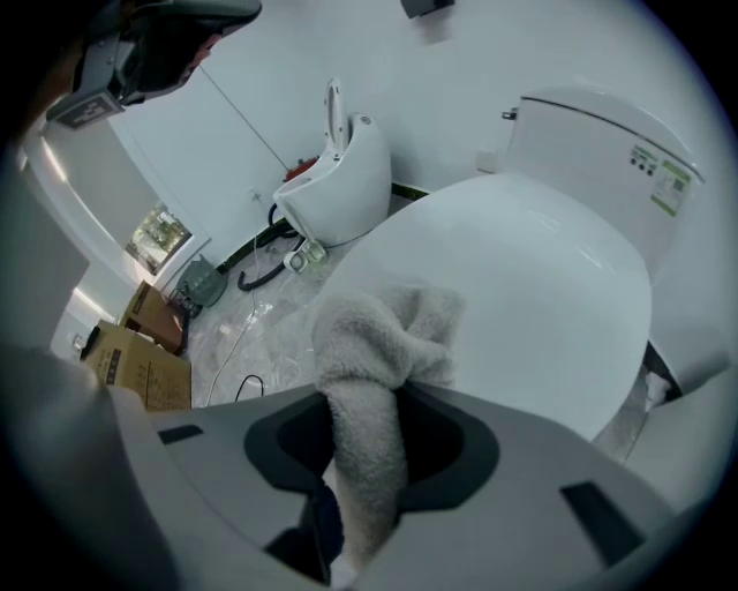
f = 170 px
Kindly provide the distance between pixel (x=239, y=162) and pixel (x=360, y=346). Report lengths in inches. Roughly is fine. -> 66
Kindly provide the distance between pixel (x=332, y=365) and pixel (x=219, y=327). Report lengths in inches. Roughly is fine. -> 52
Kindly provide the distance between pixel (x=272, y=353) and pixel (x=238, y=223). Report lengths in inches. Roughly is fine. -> 48
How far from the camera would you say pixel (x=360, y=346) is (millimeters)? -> 92
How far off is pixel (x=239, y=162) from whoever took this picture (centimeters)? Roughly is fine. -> 93
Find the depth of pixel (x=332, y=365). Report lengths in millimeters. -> 86
